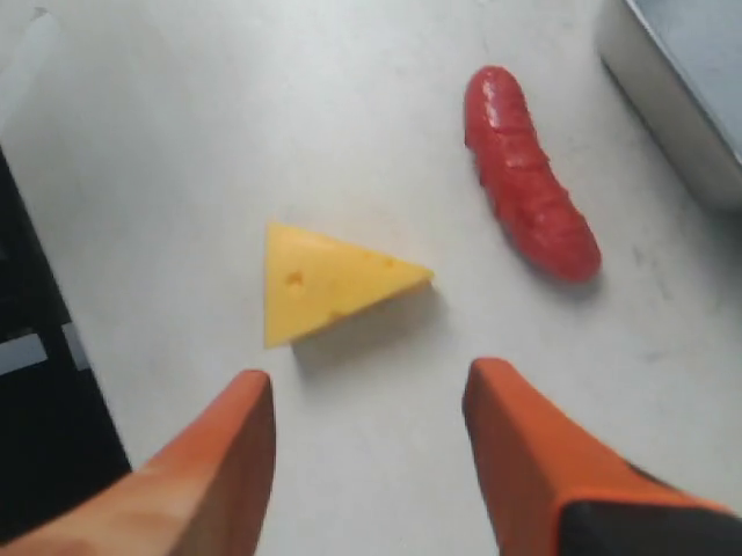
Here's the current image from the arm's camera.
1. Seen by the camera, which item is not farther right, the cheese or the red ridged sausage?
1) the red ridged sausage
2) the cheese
2
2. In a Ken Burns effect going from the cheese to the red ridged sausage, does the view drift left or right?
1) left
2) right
2
